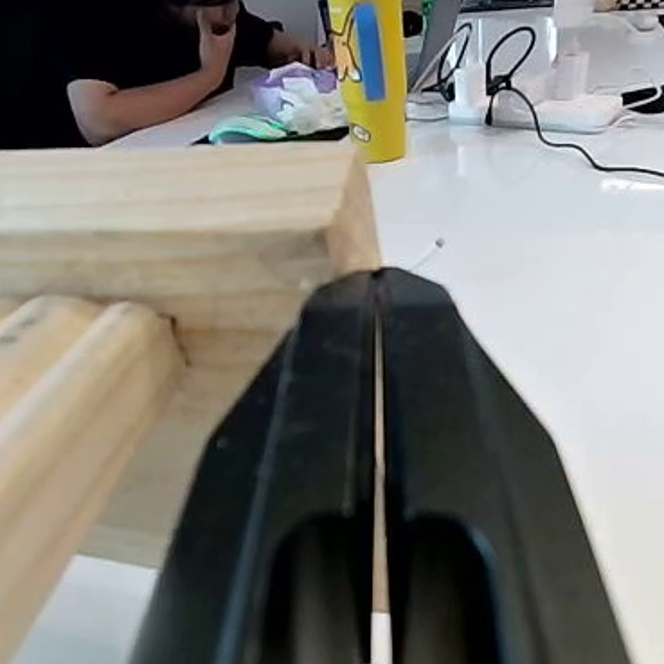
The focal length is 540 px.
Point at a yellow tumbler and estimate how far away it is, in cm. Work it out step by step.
Pixel: (364, 2)
Endpoints: (336, 71), (404, 65)
Size in pixels = √((404 - 336)² + (71 - 65)²) = 68 px
Actual size ≈ 7.9 cm
Distance from the camera = focal length × actual size / size in pixels = 540 × 7.9 / 68 = 62.7 cm
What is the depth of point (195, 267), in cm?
10.4
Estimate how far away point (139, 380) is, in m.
0.109
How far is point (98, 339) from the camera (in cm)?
10.4
